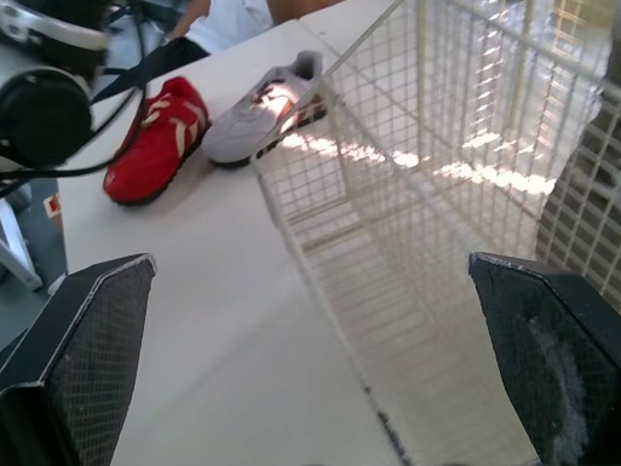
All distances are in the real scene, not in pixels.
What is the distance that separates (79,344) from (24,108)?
0.845ft

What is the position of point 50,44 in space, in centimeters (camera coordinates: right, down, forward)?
(-15.4, -11.2, 27.2)

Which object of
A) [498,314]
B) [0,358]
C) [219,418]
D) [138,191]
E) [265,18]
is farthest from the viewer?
[265,18]

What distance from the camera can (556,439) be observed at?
72 millimetres

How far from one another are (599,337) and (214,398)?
1.021 ft

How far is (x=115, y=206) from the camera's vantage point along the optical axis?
50.6 centimetres

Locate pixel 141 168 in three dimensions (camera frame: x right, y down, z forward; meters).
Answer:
(-0.178, -0.067, 0.485)

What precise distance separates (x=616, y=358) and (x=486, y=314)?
0.035m

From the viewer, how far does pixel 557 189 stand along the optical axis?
26.2 centimetres

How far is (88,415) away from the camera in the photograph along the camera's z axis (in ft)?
0.216

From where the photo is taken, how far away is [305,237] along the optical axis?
0.420 metres

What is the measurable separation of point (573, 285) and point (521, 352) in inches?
0.60

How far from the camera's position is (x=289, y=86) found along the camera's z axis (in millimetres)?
496

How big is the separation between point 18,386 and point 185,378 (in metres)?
0.316

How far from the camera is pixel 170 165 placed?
1.636ft

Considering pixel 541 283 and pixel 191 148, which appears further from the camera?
pixel 191 148

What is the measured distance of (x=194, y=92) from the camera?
0.531m

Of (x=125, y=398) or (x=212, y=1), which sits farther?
(x=212, y=1)

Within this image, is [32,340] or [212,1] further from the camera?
[212,1]

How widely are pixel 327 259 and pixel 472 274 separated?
1.002 feet

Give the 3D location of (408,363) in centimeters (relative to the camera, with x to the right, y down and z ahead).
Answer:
(6.8, 9.1, 33.1)

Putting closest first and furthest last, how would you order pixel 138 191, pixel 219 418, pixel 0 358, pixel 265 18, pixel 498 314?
pixel 0 358 → pixel 498 314 → pixel 219 418 → pixel 138 191 → pixel 265 18

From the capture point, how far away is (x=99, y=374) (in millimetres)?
70
